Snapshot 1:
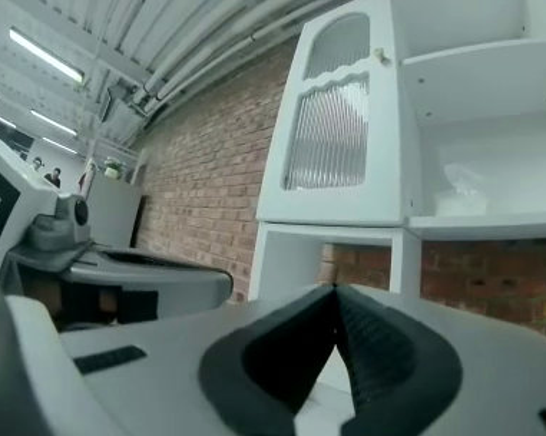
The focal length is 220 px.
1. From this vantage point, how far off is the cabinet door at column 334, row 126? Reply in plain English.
The cabinet door at column 334, row 126 lies at roughly 14.7 in from the camera.
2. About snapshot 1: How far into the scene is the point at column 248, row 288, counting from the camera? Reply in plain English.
Along the camera's viewing axis, the point at column 248, row 288 is 35.2 in out.
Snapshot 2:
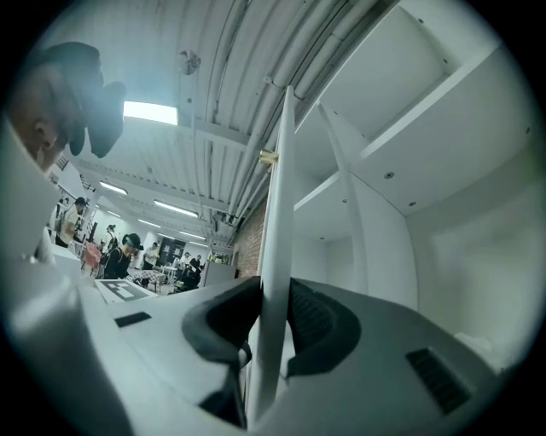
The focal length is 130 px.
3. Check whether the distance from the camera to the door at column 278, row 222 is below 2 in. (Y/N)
N
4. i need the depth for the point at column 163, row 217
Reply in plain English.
The camera sees the point at column 163, row 217 at a depth of 138.1 in.
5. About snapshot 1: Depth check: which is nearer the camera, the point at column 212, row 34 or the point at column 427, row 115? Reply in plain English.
Measured from the camera, the closer of the point at column 212, row 34 and the point at column 427, row 115 is the point at column 427, row 115.
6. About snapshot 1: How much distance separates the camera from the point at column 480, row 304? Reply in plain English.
The depth at the point at column 480, row 304 is 13.7 in.
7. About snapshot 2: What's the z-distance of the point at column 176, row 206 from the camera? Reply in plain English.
Along the camera's viewing axis, the point at column 176, row 206 is 108.6 in out.
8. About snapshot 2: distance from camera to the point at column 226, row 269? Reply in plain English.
The range from the camera to the point at column 226, row 269 is 79.9 in.
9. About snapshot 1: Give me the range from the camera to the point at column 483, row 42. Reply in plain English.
The picture puts the point at column 483, row 42 at a depth of 12.3 in.
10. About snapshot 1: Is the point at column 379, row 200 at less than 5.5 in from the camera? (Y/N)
N
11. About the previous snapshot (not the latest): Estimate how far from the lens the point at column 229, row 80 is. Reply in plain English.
By my estimate, the point at column 229, row 80 is 60.7 in from the camera.
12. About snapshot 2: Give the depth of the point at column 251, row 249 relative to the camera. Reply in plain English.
The camera is separated from the point at column 251, row 249 by 67.8 in.
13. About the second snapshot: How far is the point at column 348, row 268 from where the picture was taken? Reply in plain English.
The distance from the camera to the point at column 348, row 268 is 13.5 in.
